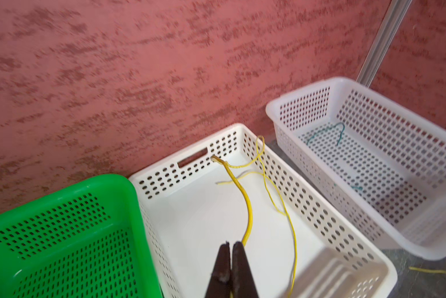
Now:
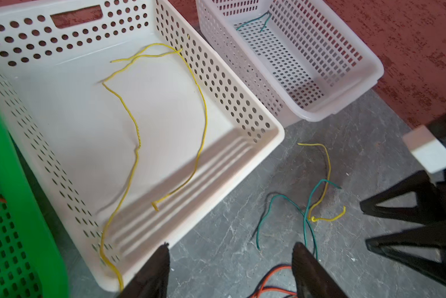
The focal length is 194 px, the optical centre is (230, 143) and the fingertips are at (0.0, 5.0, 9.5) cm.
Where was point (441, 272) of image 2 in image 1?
out of view
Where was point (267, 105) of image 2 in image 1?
[360, 227]
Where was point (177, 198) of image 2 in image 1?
out of view
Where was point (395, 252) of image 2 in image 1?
out of view
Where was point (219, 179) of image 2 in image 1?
out of view
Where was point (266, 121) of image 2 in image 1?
[369, 252]
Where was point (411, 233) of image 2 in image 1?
out of view
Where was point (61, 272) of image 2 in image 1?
out of view
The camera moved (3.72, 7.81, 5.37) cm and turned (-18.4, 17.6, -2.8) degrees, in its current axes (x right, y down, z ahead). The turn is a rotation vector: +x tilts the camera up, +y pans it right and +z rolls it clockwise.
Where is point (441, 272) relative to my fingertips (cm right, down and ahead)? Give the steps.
Same point in image 1: out of view, so can't triangulate
Estimated depth: about 18.3 cm
Right of the camera: about 20.0 cm
Down from the camera: about 11.4 cm
Offset = (right, down, depth) - fingertips = (20.0, 11.4, 18.3) - (0.0, 5.0, 9.5) = (20.0, 6.4, 8.8) cm
Between the fingers? no
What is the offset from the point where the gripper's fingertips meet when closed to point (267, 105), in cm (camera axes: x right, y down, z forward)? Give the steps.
Same point in image 1: (360, 227)
Lens distortion: small, but non-square pixels can throw off triangulation
Estimated depth: about 32.9 cm
Right of the camera: about 6.3 cm
Down from the camera: about -6.0 cm
Offset = (right, down, depth) - fingertips = (6.3, -6.0, 32.9) - (0.0, 5.0, 9.5) = (6.3, -11.0, 23.4) cm
Between the fingers? no
